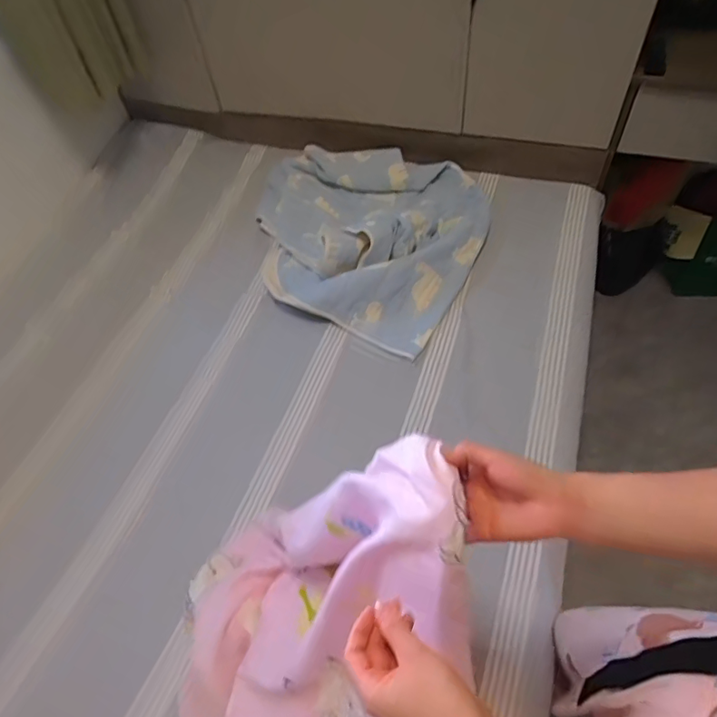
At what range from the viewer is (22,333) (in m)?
1.187

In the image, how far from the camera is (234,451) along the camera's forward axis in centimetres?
127.5

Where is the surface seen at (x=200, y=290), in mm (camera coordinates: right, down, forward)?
(-375, -160, 1216)

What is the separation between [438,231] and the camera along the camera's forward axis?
125.4 cm

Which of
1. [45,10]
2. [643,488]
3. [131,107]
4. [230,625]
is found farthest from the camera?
[131,107]

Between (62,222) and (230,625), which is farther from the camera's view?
(62,222)

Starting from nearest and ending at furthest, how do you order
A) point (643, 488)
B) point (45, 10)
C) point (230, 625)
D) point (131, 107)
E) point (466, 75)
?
point (643, 488) → point (230, 625) → point (45, 10) → point (466, 75) → point (131, 107)

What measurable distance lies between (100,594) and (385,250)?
97.4 centimetres

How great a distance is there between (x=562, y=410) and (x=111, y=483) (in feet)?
3.471

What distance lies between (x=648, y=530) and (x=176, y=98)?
1557mm

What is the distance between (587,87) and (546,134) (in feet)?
0.702

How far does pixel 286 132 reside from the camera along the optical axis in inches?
56.38

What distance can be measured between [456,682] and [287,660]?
43.4cm

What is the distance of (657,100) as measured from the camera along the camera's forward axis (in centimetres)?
112.3

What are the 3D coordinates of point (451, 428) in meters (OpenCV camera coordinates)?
(0.209, 0.158, 1.152)

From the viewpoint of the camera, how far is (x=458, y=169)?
1333 millimetres

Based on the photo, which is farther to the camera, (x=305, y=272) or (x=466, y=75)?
(x=466, y=75)

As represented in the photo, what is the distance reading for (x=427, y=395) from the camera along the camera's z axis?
1141mm

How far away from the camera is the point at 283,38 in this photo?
5.097 ft

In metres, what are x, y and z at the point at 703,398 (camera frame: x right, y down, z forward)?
(1.043, 0.122, 1.549)

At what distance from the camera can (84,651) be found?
3.465 ft

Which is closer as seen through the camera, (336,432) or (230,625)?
(230,625)

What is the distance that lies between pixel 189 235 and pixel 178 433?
1.616 feet
